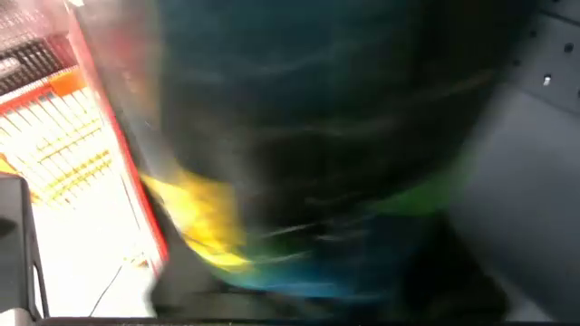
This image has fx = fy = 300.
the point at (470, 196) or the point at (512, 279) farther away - the point at (470, 196)
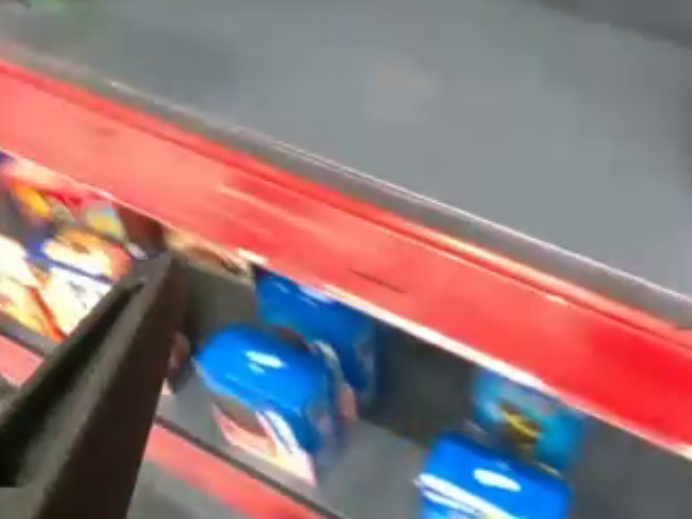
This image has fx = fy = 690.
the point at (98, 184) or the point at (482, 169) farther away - the point at (98, 184)
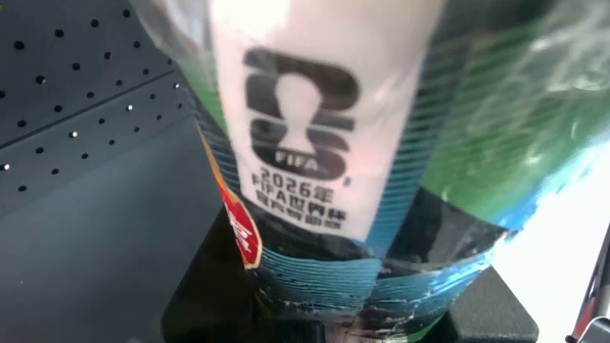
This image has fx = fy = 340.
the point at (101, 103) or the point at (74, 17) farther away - the point at (101, 103)
